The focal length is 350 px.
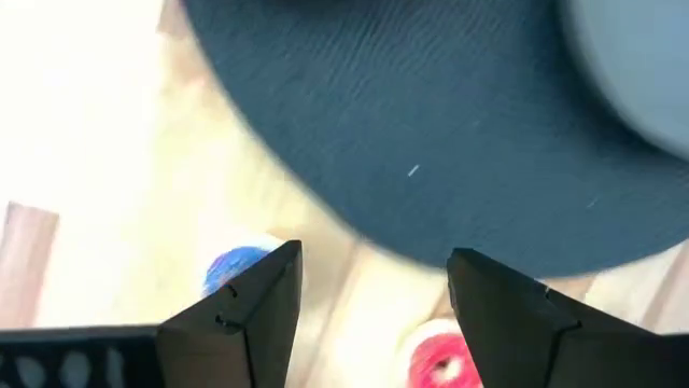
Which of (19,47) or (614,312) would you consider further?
(614,312)

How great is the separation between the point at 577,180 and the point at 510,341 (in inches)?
5.89

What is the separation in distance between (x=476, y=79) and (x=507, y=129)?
30 millimetres

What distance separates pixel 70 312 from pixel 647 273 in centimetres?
32.2

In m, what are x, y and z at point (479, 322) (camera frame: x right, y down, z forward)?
(0.033, 0.031, 0.086)

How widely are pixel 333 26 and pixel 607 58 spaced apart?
0.12 meters

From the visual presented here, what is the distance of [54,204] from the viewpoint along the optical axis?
6.43 inches

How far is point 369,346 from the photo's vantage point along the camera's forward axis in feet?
0.65

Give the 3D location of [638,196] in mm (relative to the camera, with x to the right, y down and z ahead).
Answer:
(162, 0, 192)

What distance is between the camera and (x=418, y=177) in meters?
0.17

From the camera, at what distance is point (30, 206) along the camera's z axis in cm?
16.3

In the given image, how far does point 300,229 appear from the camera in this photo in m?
0.18

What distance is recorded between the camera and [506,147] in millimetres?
177

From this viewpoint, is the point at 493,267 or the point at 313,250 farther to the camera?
the point at 313,250

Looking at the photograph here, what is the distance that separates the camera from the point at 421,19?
160 millimetres

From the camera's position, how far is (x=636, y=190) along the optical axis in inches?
7.52

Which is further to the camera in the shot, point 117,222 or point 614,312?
point 614,312
